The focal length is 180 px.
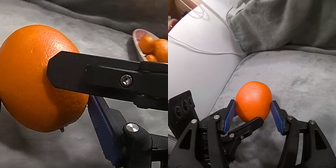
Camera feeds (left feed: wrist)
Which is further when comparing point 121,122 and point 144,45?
point 144,45

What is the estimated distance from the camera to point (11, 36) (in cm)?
10.3

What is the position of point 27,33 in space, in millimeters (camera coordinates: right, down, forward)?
(-35, -31, 101)

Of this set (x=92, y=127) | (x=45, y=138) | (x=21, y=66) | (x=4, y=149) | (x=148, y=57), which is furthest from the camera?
(x=148, y=57)

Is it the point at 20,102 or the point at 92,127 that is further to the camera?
the point at 92,127

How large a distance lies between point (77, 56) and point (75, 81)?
0.012 m

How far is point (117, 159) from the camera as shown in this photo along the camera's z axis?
7.6 centimetres

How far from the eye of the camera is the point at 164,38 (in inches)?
18.22

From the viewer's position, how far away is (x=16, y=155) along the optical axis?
0.430ft

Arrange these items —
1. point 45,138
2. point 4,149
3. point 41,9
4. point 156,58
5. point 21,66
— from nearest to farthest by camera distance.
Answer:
point 21,66 < point 4,149 < point 45,138 < point 41,9 < point 156,58

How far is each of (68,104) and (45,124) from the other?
0.059 feet

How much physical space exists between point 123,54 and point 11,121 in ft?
0.785

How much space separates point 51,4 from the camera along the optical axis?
290mm

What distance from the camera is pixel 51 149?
152mm

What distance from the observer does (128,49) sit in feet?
1.123

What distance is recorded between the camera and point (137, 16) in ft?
1.247

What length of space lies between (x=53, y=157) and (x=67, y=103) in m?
0.075

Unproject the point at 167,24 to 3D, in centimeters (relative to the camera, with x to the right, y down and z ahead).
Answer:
(23.7, -14.5, 42.8)

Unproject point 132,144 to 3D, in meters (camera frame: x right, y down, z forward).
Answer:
(0.024, 0.029, 0.078)

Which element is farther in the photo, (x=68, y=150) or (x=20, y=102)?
(x=68, y=150)

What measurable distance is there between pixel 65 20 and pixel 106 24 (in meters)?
0.115

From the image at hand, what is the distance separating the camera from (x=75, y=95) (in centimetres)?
10.1

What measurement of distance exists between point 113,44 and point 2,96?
0.258 meters
